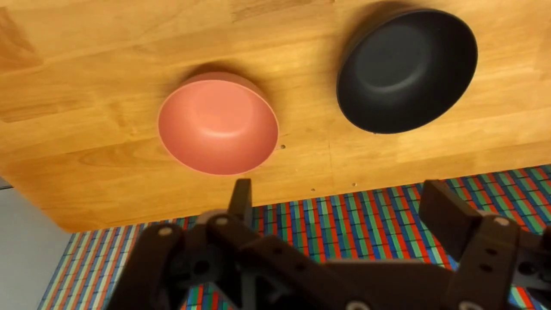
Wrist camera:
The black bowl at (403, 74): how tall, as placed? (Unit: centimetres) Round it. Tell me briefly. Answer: Its top is 6 cm up.
